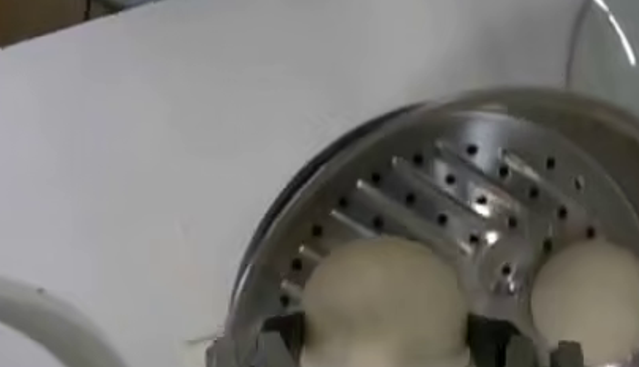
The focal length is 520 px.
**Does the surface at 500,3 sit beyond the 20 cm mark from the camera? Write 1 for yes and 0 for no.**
1

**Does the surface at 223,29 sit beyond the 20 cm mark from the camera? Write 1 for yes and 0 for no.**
1

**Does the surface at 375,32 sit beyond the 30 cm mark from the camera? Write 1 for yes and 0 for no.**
1

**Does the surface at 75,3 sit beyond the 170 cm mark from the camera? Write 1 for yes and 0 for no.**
0

